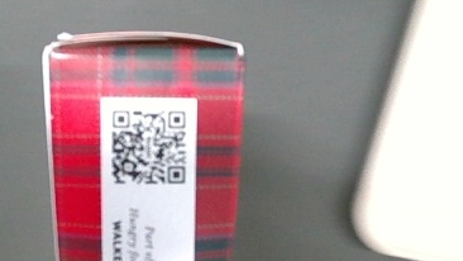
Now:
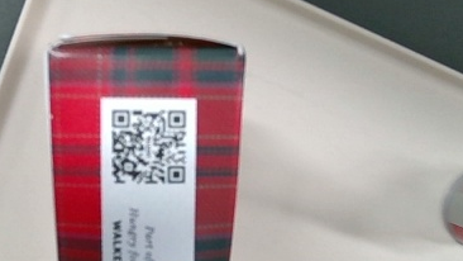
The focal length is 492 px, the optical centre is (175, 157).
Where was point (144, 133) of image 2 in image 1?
moved
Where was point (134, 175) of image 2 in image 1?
moved
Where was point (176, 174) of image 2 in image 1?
moved
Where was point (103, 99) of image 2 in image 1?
moved
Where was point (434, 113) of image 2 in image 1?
out of view
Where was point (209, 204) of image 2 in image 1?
moved
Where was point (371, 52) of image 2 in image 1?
out of view
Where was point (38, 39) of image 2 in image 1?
out of view
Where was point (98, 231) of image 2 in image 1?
moved
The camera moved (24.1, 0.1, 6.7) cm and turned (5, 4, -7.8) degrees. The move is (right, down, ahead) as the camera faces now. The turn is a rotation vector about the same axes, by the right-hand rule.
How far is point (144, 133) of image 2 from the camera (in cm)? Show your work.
In image 1: it moved, so can't triangulate
Depth ≈ 9.7 cm
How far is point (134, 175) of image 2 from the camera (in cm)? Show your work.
In image 1: it moved, so can't triangulate
Depth ≈ 9.9 cm
